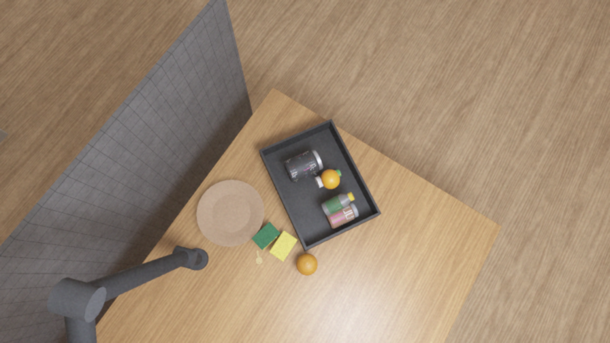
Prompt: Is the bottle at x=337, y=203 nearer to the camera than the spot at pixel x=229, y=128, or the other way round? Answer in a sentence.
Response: Of the spot at pixel x=229, y=128 and the bottle at x=337, y=203, nearest the camera position is the bottle at x=337, y=203.

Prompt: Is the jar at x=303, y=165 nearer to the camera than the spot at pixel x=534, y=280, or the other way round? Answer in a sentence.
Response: Of the spot at pixel x=534, y=280 and the jar at x=303, y=165, nearest the camera position is the jar at x=303, y=165.

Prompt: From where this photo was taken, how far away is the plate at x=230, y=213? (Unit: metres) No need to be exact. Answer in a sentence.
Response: In camera coordinates, the plate at x=230, y=213 has a depth of 1.4 m.

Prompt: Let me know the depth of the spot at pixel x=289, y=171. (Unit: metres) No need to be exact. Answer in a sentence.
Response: The estimated depth of the spot at pixel x=289, y=171 from the camera is 1.4 m.

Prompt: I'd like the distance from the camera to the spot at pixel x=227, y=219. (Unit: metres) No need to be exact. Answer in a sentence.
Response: The spot at pixel x=227, y=219 appears at a camera distance of 1.4 m.

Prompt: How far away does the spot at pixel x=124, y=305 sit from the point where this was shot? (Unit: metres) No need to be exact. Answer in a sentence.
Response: Relative to the camera, the spot at pixel x=124, y=305 sits at a depth of 1.3 m.

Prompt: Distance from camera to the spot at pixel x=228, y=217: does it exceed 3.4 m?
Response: No

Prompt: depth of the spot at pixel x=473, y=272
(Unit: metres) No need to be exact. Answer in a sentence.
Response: The image puts the spot at pixel x=473, y=272 at a depth of 1.4 m.

